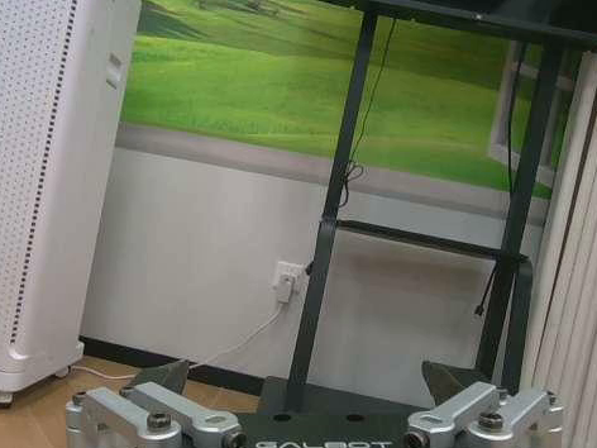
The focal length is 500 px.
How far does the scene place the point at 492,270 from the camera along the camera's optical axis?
56.75 inches

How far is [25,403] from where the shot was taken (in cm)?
115.1

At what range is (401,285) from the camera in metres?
1.54

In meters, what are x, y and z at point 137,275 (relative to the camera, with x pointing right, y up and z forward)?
(-0.524, -0.168, 1.586)

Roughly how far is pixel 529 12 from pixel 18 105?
1240 mm

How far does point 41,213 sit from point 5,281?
0.17 metres

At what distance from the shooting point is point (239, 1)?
1592mm

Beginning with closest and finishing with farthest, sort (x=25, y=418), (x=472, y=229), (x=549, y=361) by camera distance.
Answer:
(x=25, y=418) → (x=549, y=361) → (x=472, y=229)

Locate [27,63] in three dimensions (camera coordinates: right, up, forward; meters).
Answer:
(-0.588, 0.346, 1.075)

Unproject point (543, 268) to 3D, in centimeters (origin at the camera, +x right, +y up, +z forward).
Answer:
(68.0, -12.7, 139.2)

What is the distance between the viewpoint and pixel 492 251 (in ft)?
4.03

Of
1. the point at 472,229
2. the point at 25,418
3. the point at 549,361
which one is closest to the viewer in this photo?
the point at 25,418

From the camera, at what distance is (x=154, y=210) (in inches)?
62.54

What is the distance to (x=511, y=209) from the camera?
142.3cm

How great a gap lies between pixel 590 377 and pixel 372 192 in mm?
795

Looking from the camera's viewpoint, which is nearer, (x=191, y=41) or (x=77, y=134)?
(x=77, y=134)

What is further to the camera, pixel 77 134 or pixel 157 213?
pixel 157 213

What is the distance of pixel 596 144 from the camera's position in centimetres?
137.7

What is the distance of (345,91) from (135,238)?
2.658ft

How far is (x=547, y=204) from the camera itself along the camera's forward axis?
1516mm

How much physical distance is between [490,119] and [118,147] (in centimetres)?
116.2

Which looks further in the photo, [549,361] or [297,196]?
[297,196]

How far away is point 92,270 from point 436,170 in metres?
1.14
